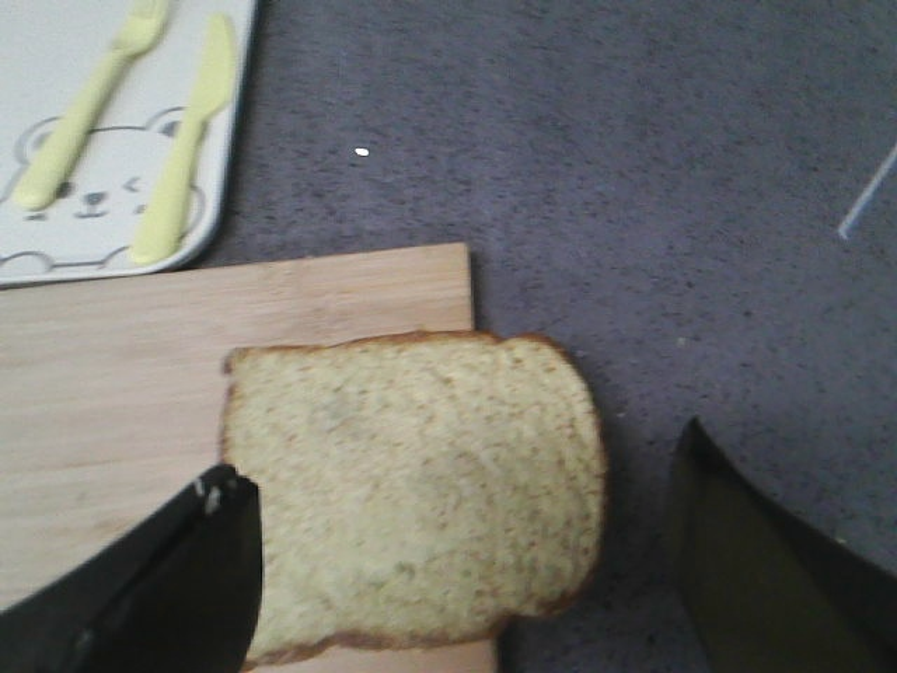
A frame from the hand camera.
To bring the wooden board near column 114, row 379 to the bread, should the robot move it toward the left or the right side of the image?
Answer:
Right
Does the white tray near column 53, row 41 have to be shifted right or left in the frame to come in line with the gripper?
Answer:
Right
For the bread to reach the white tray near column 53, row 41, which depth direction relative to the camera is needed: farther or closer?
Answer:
Farther
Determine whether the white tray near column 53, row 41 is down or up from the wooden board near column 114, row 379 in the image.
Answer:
Up
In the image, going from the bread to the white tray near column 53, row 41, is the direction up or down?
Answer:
Up
